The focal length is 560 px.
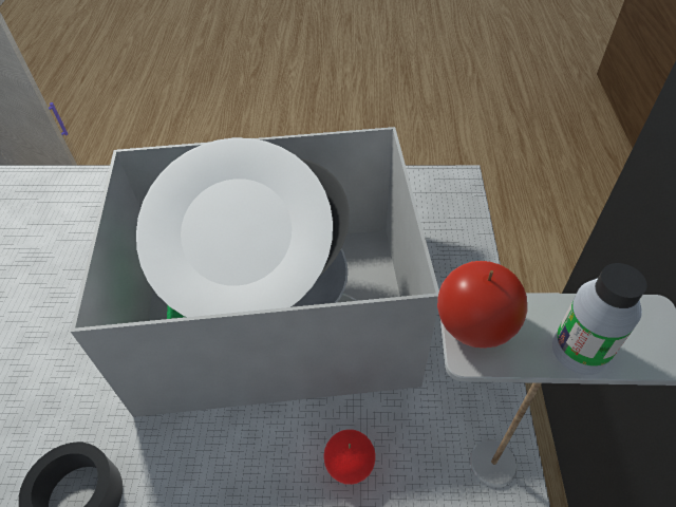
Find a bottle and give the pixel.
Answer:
[600,319]

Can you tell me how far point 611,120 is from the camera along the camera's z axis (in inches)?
90.76

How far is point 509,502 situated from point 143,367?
1.554 ft

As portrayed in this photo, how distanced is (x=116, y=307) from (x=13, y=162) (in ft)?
5.508

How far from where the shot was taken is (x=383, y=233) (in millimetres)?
963

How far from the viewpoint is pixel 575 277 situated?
4.331ft

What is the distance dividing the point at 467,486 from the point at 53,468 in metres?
0.513

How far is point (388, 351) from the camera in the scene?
0.695 m

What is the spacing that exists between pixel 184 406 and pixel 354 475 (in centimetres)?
25.1

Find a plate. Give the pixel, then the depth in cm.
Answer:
[233, 229], 71.6 cm

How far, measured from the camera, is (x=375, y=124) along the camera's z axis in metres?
2.326

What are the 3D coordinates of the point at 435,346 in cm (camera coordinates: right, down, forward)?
(14.4, 13.8, 82.2)

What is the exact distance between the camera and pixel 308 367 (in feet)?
2.313

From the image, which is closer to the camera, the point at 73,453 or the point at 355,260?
the point at 73,453

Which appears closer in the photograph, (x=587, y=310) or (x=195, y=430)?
(x=587, y=310)

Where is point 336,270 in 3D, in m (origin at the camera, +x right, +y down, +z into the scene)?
(-0.002, 0.025, 0.795)

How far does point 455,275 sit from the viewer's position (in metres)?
0.441

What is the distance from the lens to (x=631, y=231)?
1052mm

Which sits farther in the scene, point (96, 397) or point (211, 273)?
point (96, 397)
